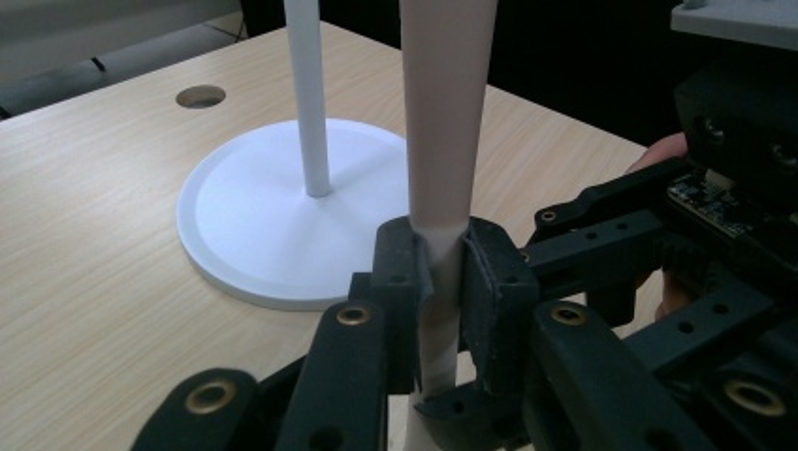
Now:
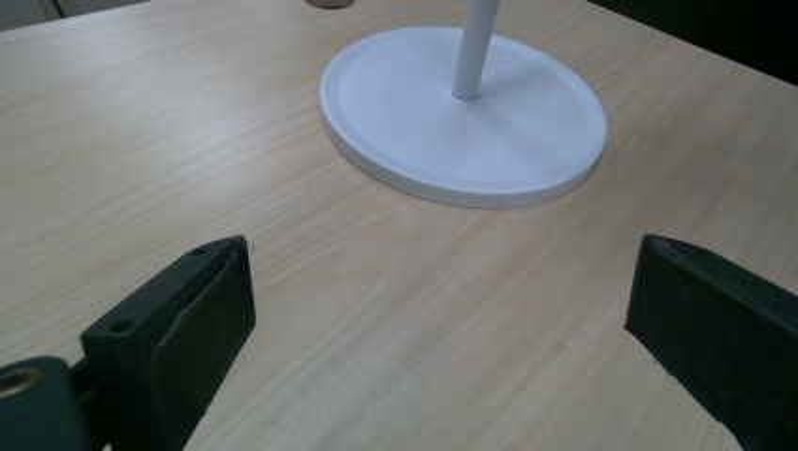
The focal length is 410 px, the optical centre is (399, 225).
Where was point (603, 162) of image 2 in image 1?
hidden
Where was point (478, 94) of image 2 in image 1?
[331, 189]
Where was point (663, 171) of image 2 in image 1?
hidden
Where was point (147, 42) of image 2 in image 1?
[0, 170]
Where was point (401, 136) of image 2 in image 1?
[252, 247]
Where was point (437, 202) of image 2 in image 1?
[286, 309]
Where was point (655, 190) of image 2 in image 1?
hidden
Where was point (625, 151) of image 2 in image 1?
hidden
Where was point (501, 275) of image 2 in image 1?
hidden
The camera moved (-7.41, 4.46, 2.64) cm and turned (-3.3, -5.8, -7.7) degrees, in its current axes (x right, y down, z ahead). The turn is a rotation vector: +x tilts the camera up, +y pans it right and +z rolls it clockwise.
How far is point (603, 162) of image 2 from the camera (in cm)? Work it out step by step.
In image 1: hidden, so can't triangulate
Estimated depth ≈ 28.3 cm
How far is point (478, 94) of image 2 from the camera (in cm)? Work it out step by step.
In image 1: (331, 189)
Lens distortion: small
Corrected for the turn = (331, 189) rotated by (3.3, 5.8, 7.7) degrees = (380, 160)
Disparity in x = 380 − 478 = -98 px
Pixels from centre = 380 − 399 = -19 px
Depth = (focal length × move right − pixels from centre × move ahead) / disparity = (410 × (-7.41) − (-19) × 2.64) / (-98) = (-3038.1 − (-50.16)) / (-98) = -2987.94 / (-98) = 30.5 cm
